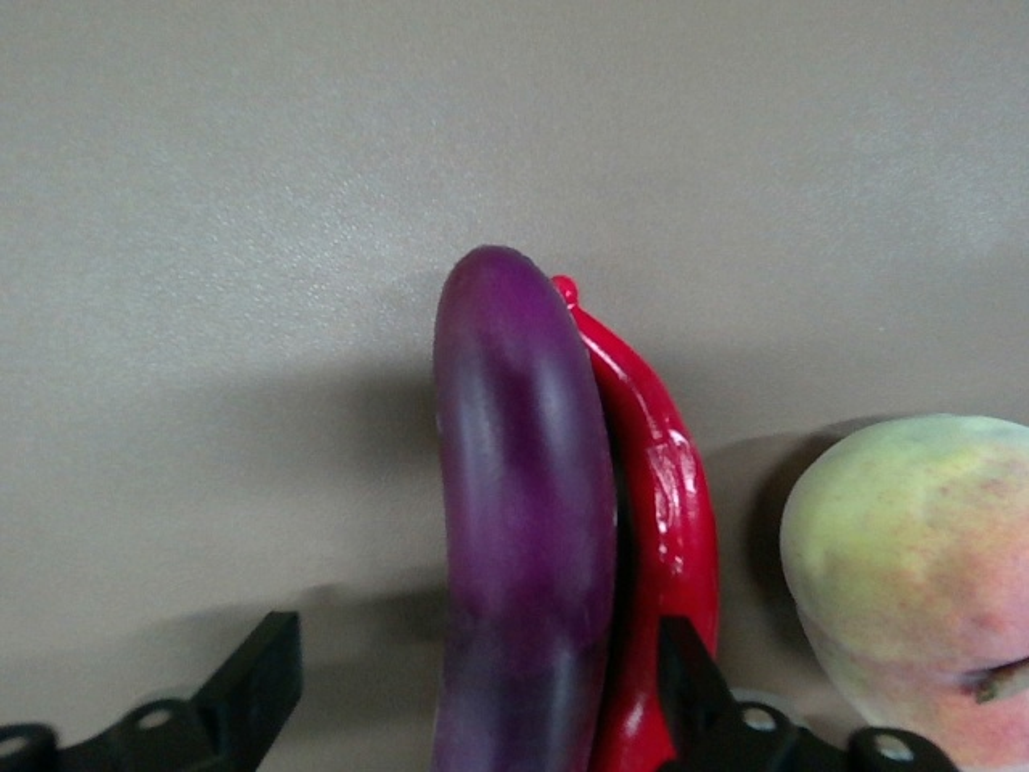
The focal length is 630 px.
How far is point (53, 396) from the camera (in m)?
0.155
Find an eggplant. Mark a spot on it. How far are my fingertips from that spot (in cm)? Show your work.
Where the fingertips would meet: pixel (480, 628), depth ~ 16.4 cm
Eggplant: pixel (520, 417), depth ~ 11.9 cm
Forward = object depth - fingertip depth = 11.9 - 16.4 = -4.5 cm
Right of the fingertips ~ 1.0 cm
Down from the fingertips ~ -5.8 cm
Total distance = sqrt(forward**2 + right**2 + down**2) = sqrt((-4.5)**2 + 1.0**2 + (-5.8)**2) = 7.4 cm
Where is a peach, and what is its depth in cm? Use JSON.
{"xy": [906, 534], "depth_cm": 13.4}
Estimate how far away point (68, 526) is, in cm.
15.7
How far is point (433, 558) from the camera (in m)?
0.172
